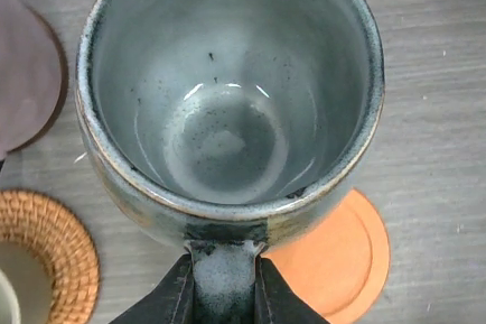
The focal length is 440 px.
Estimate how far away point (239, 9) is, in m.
0.13
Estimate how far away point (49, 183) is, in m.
0.25
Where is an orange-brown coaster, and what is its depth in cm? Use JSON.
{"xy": [335, 267], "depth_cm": 24.4}
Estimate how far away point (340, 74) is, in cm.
12.6
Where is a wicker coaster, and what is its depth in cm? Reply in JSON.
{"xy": [31, 220], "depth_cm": 24.7}
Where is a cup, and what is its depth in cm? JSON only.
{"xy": [231, 67], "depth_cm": 14.7}
